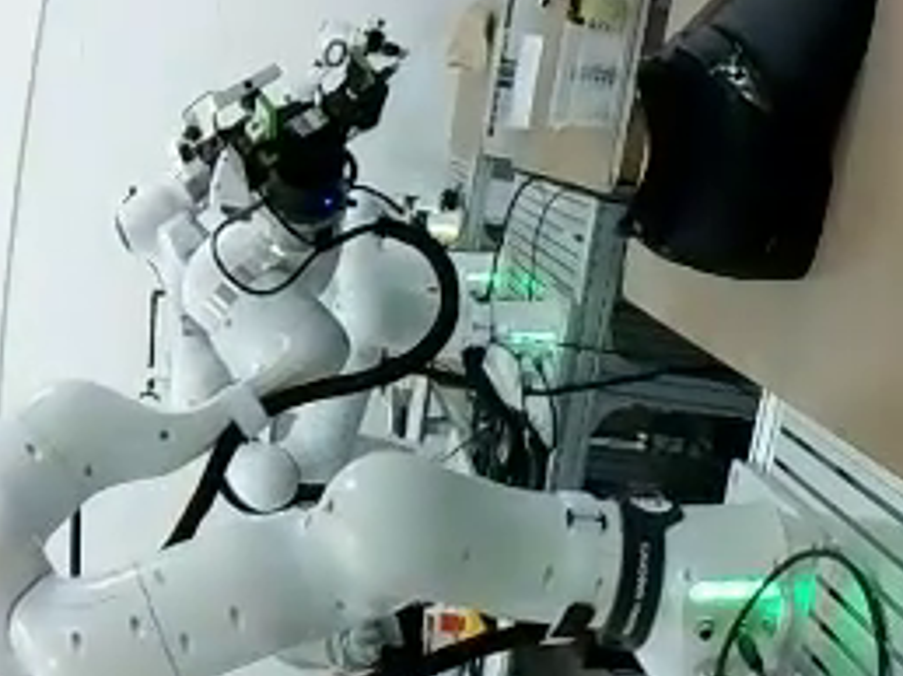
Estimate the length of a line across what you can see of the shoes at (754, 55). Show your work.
Actual size: about 11.2 cm
Edge pixels: (674, 36), (854, 80)
Size in the image = sqrt((854 - 674)^2 + (80 - 36)^2) = 185 px
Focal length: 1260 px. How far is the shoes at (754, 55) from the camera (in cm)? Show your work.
Distance = focal length * actual size / size in the image = 1260 * 11.2 / 185 = 76.3 cm
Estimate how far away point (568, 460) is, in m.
2.111
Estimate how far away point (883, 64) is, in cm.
67.8
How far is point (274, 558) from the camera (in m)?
0.934
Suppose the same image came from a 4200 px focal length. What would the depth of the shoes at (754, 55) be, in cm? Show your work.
Distance = focal length * actual size / size in the image = 4200 * 11.2 / 185 = 254.3 cm
